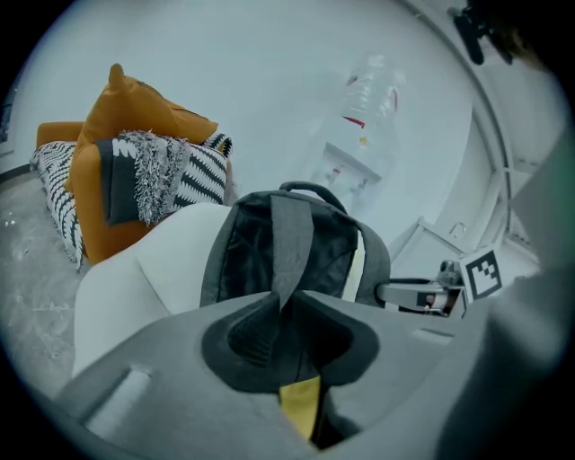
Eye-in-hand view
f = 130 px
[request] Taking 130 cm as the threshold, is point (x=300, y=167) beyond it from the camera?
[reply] No
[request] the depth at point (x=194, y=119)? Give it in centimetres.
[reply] Approximately 34.3 cm
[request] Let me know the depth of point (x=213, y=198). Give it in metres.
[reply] Approximately 0.521 m
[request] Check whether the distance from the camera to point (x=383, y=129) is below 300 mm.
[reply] No
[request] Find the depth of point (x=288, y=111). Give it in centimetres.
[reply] Approximately 59.0 cm
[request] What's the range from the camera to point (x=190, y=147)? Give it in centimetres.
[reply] Approximately 33.0 cm
